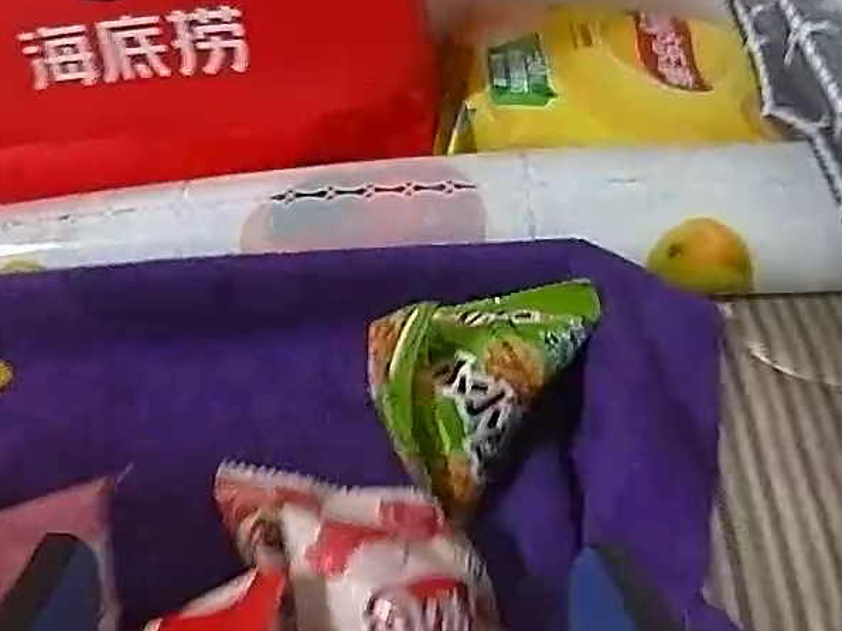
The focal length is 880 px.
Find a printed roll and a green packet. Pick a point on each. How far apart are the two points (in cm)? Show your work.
Printed roll: pixel (319, 215), depth ≈ 29.5 cm
Green packet: pixel (473, 382), depth ≈ 22.3 cm
Offset across the image ≈ 6.6 cm
Depth offset = 29.5 − 22.3 = 7.2 cm
Straight-line distance = √(offset across the image² + depth offset²) = √(6.6² + 7.2²) = 9.8 cm
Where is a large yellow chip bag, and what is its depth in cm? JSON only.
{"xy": [603, 78], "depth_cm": 33.9}
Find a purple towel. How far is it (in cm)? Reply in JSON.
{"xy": [177, 382], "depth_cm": 29.3}
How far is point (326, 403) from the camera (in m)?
0.276
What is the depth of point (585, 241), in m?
0.274
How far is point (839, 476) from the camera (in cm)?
23.5
